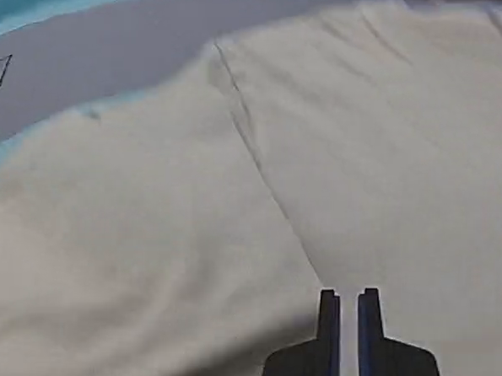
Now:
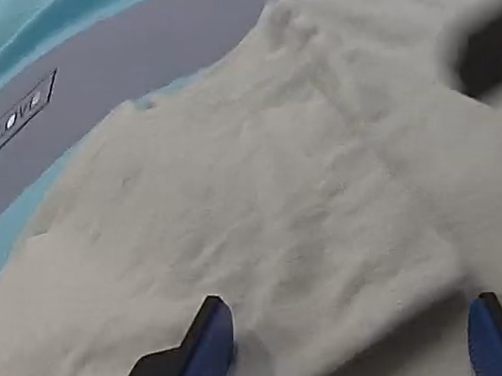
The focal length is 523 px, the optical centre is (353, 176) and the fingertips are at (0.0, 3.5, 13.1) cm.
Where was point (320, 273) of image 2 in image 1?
[210, 285]
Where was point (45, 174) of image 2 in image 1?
out of view
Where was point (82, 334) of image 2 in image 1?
[9, 305]
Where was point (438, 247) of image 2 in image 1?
[304, 279]
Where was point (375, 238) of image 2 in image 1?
[257, 263]
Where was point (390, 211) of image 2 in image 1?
[273, 244]
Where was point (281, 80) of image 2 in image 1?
[209, 116]
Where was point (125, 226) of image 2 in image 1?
[60, 218]
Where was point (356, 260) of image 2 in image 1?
[240, 278]
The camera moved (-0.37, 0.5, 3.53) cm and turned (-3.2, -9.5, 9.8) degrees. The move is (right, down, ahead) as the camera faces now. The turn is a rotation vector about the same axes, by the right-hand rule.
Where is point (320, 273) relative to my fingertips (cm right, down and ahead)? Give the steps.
Match in image 1: (210, 285)
Lens distortion: small
With the camera's turn undone = (210, 285) rotated by (3.2, 9.5, -9.8) degrees = (318, 267)
Disparity in y = 267 - 273 = -6 px, too small to triangulate
Estimated depth ≈ 13.2 cm
Right of the camera = (x - centre x) × depth / focal length = (320 - 353) × 13.2 / 523 = -0.8 cm
Down from the camera = (y - centre y) × depth / focal length = (273 - 176) × 13.2 / 523 = 2.4 cm
Offset = (right, down, depth) - fingertips = (-0.8, 2.4, 13.2) - (0.0, 3.5, 13.1) = (-0.8, -1.1, 0.1) cm
Would closing now pinch that exact spot? yes
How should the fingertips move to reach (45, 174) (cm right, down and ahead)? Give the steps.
Match in image 1: out of view, so can't triangulate
Estimated depth ≈ 23.4 cm
Right of the camera ≈ -15.8 cm
Down from the camera ≈ -0.1 cm
Offset = (right, down, depth) - fingertips = (-15.8, -0.1, 23.4) - (0.0, 3.5, 13.1) = (-15.8, -3.6, 10.3) cm
Would closing now pinch that exact spot? no
